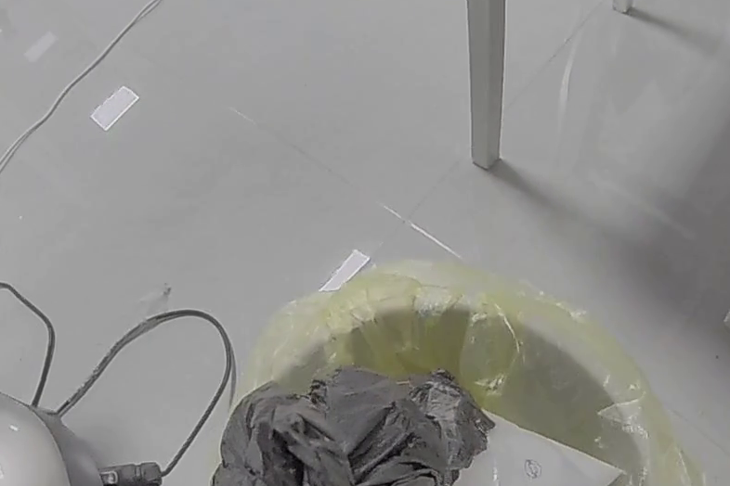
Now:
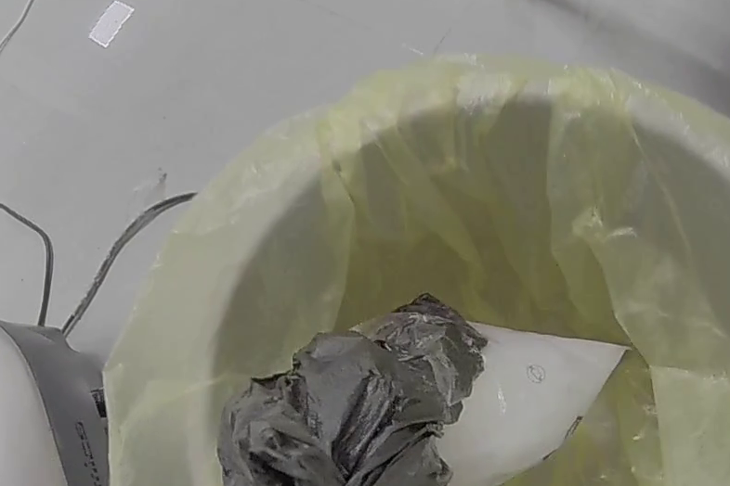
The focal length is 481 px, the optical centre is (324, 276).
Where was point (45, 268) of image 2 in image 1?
[45, 353]
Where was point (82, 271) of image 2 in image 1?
[81, 362]
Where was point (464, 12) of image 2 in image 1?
[439, 183]
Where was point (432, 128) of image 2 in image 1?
[396, 322]
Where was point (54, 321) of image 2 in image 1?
[48, 403]
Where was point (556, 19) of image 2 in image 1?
[514, 195]
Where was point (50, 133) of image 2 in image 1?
[64, 228]
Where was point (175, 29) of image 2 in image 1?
[191, 157]
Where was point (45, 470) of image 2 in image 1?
out of view
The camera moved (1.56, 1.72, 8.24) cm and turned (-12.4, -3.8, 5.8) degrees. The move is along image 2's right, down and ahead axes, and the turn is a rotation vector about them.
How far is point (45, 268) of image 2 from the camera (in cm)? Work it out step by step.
In image 1: (45, 353)
Lens distortion: too large to triangulate
Depth ~ 57.3 cm
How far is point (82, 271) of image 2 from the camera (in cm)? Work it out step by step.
In image 1: (81, 362)
Lens distortion: too large to triangulate
Depth ~ 54.4 cm
